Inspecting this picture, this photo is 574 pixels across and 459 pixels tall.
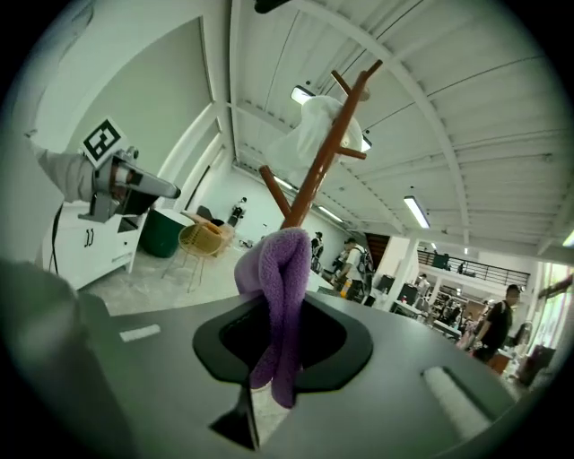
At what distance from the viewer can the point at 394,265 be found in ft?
10.885

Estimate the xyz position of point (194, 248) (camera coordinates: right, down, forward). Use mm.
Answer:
(-1786, 455, 2288)

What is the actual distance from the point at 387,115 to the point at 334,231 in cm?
404.9

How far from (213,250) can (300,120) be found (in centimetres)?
286.1

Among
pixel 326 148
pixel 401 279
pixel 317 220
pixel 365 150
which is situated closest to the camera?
pixel 326 148

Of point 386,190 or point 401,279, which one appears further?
point 401,279

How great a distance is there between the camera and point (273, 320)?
0.080 meters

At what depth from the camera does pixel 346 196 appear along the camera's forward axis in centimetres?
361.4

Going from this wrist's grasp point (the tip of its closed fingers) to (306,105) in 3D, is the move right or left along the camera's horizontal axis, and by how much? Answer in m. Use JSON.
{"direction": "right", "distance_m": 0.049}

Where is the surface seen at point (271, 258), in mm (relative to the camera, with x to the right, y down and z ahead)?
(-10, 22, 88)

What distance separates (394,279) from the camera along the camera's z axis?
122.78 inches

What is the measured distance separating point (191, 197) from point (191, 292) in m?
2.635

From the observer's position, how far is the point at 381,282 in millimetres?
3394

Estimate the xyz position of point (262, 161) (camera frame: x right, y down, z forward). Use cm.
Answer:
(-71.1, -182.0, 364.4)

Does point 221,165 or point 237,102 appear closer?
point 237,102

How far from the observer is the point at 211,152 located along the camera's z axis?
267.6 centimetres

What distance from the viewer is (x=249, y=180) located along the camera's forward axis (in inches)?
172.93

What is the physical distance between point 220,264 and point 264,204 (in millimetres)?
2645

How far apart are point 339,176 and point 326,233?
234.3cm

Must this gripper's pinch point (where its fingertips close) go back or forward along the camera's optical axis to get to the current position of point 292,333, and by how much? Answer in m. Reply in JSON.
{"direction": "back", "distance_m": 0.028}

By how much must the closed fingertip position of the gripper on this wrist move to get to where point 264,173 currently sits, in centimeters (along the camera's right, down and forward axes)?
(-3.0, -13.6, 10.1)

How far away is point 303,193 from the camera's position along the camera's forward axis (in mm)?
227

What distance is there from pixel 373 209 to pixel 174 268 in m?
4.516

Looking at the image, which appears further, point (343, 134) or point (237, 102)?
point (237, 102)

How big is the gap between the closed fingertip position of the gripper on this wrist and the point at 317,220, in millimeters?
4655

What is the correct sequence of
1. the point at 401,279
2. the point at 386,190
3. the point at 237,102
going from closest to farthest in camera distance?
1. the point at 237,102
2. the point at 386,190
3. the point at 401,279

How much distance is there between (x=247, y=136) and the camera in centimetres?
296.1
